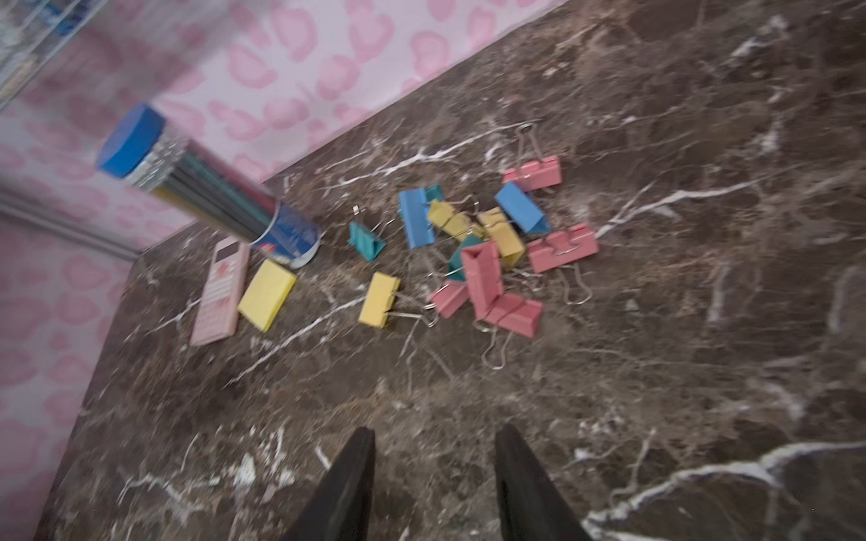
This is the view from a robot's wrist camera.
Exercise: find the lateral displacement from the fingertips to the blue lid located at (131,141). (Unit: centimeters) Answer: 24.4 cm to the left
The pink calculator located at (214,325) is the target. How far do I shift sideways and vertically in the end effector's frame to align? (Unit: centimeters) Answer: 30.5 cm to the left, 16.6 cm down
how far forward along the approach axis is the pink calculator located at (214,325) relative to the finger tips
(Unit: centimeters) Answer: about 28.4 cm
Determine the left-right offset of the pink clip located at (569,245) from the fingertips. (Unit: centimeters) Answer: 11.3 cm to the right
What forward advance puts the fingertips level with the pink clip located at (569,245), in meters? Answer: about 0.169 m
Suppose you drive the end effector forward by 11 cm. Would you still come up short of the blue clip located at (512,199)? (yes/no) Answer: yes
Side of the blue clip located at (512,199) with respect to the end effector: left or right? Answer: right
